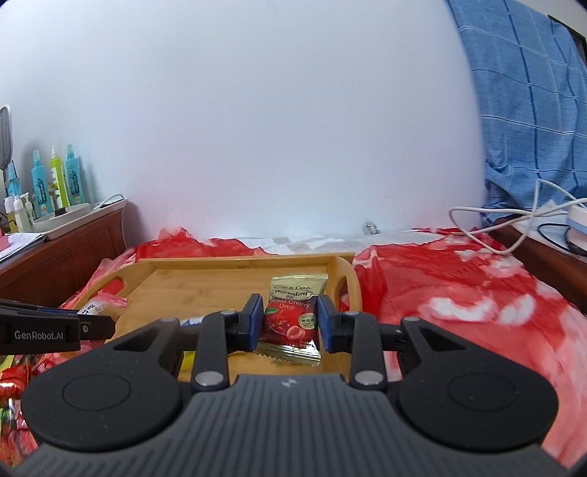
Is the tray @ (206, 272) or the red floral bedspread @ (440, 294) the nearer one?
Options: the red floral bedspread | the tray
the red floral bedspread
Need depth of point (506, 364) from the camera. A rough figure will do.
2 inches
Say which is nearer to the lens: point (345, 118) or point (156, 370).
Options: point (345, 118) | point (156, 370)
point (156, 370)
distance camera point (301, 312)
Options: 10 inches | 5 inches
5 inches
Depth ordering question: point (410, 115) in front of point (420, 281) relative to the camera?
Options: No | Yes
No
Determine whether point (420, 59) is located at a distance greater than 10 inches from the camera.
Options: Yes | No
Yes
